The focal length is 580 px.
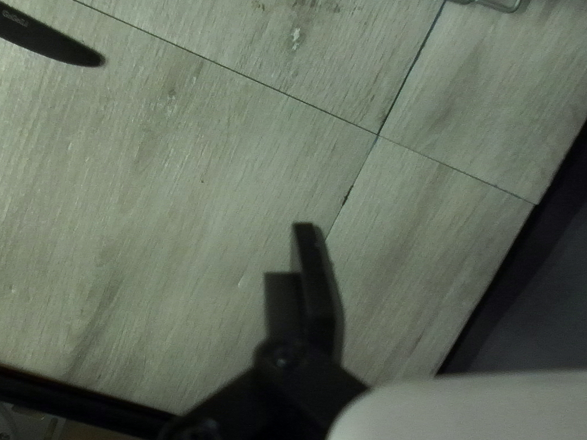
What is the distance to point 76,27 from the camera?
0.414m

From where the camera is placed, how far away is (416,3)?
0.452 meters

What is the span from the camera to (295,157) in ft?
1.555

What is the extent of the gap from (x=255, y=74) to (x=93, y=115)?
0.126 meters

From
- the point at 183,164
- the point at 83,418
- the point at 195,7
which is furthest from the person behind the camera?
the point at 83,418

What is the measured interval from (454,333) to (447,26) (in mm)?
273

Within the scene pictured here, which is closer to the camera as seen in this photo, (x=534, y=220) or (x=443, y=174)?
(x=443, y=174)

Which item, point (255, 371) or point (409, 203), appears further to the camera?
point (409, 203)

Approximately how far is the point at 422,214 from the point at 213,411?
0.426m

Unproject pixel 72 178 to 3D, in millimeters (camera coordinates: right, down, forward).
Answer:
(-173, -32, 448)

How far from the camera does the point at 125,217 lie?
465 mm

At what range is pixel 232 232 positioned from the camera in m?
0.485

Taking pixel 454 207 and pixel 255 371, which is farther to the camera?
pixel 454 207

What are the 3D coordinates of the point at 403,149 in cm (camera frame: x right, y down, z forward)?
(8.9, -5.7, 48.8)

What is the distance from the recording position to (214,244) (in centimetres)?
48.6

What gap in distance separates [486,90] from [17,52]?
1.178 ft

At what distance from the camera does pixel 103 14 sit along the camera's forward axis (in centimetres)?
41.5

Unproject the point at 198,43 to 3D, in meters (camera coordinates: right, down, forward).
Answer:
(-0.071, -0.130, 0.432)

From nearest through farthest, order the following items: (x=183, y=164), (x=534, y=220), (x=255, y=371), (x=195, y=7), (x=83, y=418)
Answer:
(x=255, y=371) → (x=195, y=7) → (x=183, y=164) → (x=83, y=418) → (x=534, y=220)

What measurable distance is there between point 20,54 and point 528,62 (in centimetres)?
38.7

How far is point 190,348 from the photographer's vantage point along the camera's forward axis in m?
0.514

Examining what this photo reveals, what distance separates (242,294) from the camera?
1.657ft

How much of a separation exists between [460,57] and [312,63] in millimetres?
117
